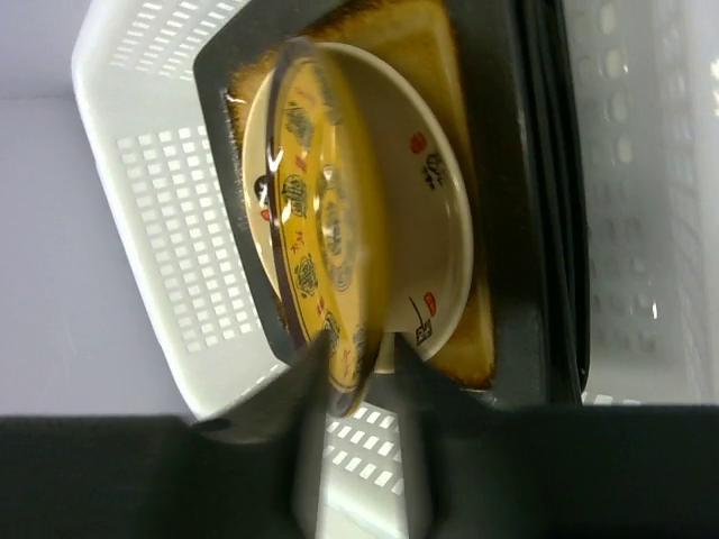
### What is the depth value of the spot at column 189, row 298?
13.3 in.

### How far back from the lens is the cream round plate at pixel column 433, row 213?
6.6 in.

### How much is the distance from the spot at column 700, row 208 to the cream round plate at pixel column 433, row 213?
3.8 in.

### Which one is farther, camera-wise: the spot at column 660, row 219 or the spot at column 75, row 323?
The spot at column 75, row 323.

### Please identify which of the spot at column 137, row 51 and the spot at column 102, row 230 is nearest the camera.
The spot at column 137, row 51.

